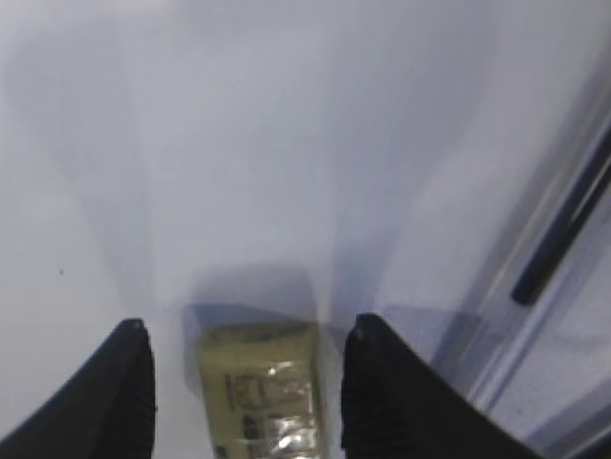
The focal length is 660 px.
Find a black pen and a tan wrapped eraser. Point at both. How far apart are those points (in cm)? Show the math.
Black pen: at (591, 188), depth ≈ 11.1 cm
Tan wrapped eraser: at (266, 408), depth ≈ 12.3 cm
Offset in the image plane ≈ 6.7 cm
Depth offset = 12.3 - 11.1 = 1.2 cm
Distance = sqrt(offset in the image plane^2 + depth offset^2) = sqrt(6.7^2 + 1.2^2) = 6.8 cm
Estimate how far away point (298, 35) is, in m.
0.109
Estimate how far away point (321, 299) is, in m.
0.127
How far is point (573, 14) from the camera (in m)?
0.102
